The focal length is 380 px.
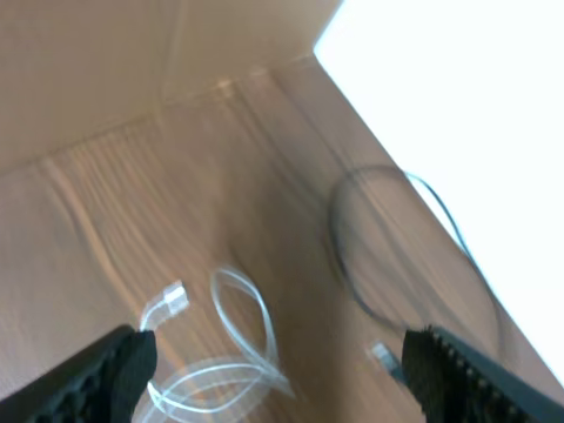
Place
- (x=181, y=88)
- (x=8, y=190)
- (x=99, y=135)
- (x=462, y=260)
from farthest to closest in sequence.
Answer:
(x=462, y=260) → (x=181, y=88) → (x=99, y=135) → (x=8, y=190)

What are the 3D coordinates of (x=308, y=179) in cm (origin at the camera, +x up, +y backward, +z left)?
(3.7, -43.3, -2.9)

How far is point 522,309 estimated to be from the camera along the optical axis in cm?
46.1

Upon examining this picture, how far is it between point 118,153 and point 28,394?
1.073 ft

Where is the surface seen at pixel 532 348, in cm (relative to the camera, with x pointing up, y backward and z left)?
(-17.1, -47.4, -31.4)

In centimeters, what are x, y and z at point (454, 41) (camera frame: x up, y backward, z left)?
(17.1, -38.2, -17.3)

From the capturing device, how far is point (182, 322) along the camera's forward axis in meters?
0.328

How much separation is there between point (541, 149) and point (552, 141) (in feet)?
0.042

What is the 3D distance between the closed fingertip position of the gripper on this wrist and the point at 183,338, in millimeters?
254

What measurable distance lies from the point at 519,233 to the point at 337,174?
0.694 ft

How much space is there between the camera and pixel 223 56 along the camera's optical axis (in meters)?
0.385

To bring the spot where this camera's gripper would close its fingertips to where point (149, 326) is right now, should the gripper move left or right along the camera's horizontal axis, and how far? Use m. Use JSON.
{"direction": "left", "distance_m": 0.109}

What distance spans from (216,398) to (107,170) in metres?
0.222

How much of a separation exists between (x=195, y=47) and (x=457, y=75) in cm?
26.5

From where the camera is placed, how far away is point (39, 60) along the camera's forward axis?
0.244m

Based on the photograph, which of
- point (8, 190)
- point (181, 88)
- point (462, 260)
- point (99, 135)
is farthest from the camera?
point (462, 260)

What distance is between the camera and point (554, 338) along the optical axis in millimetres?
447

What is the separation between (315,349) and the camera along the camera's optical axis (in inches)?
14.42

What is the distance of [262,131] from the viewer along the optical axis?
0.431 metres

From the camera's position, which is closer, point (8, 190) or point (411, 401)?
point (8, 190)

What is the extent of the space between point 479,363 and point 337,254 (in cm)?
34.1

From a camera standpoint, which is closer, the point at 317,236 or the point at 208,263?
the point at 208,263

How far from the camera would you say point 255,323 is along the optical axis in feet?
1.157

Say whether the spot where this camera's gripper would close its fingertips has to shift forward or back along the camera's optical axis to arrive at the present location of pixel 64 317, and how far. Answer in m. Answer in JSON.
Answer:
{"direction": "forward", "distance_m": 0.200}

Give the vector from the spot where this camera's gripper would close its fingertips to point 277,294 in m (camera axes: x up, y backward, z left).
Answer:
(-0.046, -0.276, 0.003)

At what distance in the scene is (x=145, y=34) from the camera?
28.6 centimetres

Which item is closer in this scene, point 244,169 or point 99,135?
point 99,135
